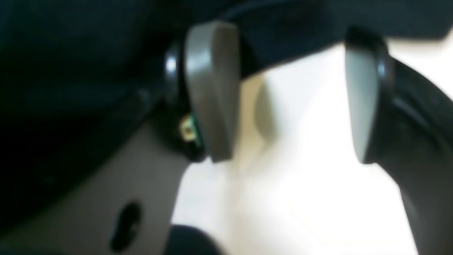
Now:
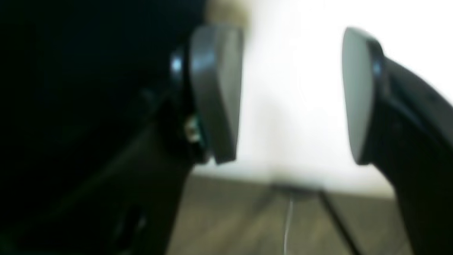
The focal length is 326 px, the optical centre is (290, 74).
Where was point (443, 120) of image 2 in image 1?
on the gripper
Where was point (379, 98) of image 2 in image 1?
on the gripper
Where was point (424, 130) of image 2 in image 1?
on the gripper
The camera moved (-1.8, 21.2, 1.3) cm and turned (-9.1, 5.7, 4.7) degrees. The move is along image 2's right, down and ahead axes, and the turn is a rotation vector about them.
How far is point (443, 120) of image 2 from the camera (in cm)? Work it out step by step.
Match in image 1: it moves with the camera, so can't triangulate
Depth by eye ≈ 7.0 cm
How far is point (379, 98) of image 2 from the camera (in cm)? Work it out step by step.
Match in image 1: it moves with the camera, so can't triangulate
Depth by eye ≈ 8.2 cm
